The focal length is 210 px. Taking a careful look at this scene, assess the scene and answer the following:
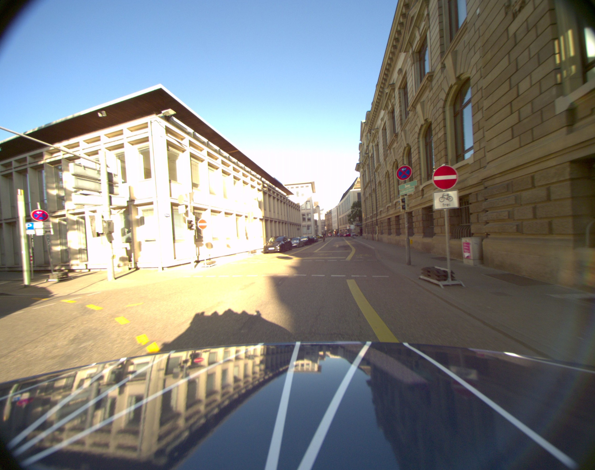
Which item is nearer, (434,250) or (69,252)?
(434,250)

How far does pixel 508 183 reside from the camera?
19.5 ft

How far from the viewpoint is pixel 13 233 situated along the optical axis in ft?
54.6

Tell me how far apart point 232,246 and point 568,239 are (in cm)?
1915

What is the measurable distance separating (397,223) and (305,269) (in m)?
13.1

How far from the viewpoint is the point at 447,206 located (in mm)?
5046

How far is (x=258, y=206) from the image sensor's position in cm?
2540

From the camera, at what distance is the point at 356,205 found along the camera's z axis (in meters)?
68.8

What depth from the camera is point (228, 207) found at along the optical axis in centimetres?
1912

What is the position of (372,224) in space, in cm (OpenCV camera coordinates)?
(1115, -194, 3149)

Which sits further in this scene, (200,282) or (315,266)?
(315,266)

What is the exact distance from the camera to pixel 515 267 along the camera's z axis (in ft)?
18.9

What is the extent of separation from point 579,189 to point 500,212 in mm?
2012

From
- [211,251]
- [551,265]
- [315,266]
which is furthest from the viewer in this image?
[211,251]

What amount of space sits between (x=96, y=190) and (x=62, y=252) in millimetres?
9966

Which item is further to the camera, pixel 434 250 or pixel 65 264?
pixel 65 264

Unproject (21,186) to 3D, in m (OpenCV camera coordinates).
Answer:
(-21.14, -3.86, 15.91)

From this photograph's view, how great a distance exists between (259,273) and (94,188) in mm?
8329

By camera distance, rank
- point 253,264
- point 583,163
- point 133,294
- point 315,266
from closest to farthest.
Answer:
point 583,163 → point 133,294 → point 315,266 → point 253,264

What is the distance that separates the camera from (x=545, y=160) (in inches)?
188

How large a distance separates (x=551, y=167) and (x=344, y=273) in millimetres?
6070

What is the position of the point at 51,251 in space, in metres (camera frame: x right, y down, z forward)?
(-18.11, 1.01, 15.28)

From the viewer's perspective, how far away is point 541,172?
4972 millimetres
